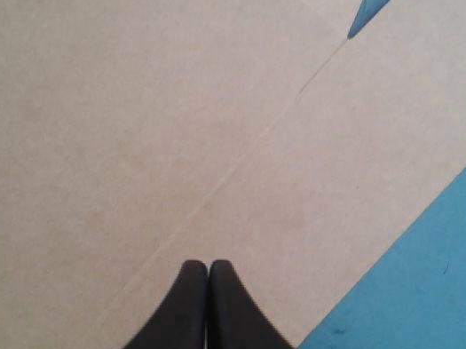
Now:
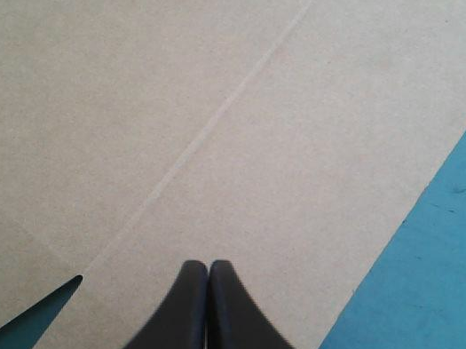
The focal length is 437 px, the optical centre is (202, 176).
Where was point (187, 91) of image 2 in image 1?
[127, 239]
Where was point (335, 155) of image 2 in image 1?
hidden
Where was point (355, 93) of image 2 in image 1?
[268, 251]
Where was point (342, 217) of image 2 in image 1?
out of view
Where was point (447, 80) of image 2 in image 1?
[347, 245]
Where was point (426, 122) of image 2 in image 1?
[322, 281]
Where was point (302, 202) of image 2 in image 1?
hidden
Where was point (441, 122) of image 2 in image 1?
[335, 283]
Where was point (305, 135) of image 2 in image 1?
hidden
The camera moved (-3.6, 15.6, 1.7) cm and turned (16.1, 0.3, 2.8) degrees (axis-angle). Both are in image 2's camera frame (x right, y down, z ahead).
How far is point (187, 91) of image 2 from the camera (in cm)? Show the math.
Same point in image 1: (127, 239)
Lens distortion: small
Corrected for the turn = (127, 239) rotated by (-16.1, -0.3, -2.8) degrees = (125, 378)
Parallax in y = 378 − 91 = 287 px
Pixels from centre = 378 − 176 = 202 px
Depth = (focal length × move down − pixels from centre × move ahead) / parallax = (437 × 15.6 − 202 × 1.7) / 287 = (6817.2 − 343.4) / 287 = 6473.8 / 287 = 22.6 cm
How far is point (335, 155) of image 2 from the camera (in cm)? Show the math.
Same point in image 1: hidden, so can't triangulate
Estimated depth ≈ 21.5 cm
